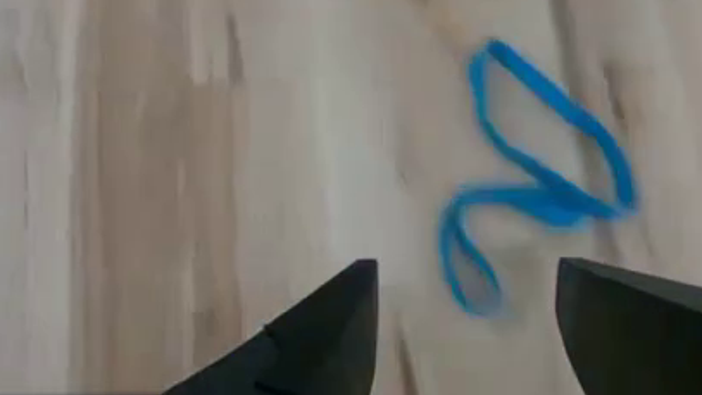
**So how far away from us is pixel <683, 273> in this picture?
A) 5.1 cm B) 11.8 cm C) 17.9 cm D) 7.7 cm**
C)

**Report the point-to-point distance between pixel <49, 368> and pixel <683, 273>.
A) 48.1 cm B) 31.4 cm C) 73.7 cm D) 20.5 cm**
D)

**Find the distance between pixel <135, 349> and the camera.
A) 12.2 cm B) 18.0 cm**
B)

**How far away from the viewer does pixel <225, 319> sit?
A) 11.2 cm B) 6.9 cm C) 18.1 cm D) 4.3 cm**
C)

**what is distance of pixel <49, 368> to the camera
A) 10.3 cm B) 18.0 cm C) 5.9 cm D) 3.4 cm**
B)

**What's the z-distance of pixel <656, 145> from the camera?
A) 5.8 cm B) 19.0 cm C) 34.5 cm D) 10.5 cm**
B)

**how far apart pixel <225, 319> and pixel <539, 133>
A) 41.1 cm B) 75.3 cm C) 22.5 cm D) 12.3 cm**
D)

